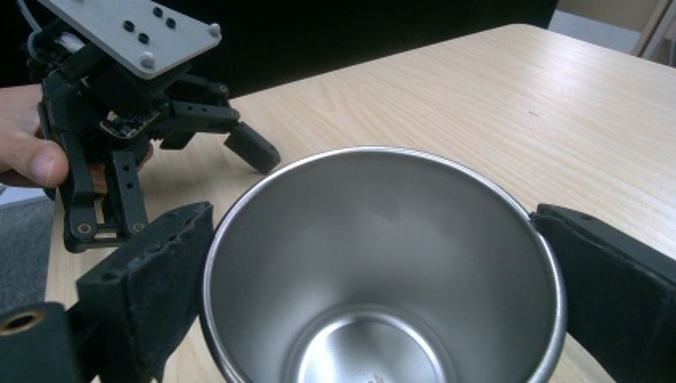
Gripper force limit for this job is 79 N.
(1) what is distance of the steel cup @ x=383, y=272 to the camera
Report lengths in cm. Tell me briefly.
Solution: The estimated depth of the steel cup @ x=383, y=272 from the camera is 11.5 cm.
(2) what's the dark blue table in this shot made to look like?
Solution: The table isn't dark blue, it's a light wood-grain surface.
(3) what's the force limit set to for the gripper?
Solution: The gripper force limit is 79 N.
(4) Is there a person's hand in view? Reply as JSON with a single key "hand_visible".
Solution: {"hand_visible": true}
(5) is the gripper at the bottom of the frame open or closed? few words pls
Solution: open, around the metal cup
